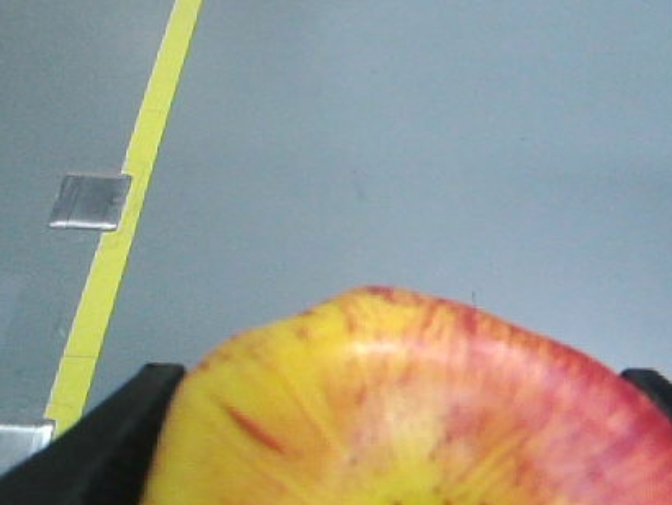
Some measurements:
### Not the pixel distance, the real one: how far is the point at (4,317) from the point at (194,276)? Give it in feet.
Approx. 1.0 feet

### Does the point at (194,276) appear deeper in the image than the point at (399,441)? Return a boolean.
True

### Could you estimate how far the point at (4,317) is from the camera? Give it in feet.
Approx. 4.5 feet

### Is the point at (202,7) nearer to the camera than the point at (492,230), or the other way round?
The point at (492,230)

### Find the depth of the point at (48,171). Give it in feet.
Approx. 4.9 feet

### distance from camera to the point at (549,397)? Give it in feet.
Approx. 0.3 feet

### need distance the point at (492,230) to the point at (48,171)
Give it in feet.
Approx. 2.6 feet

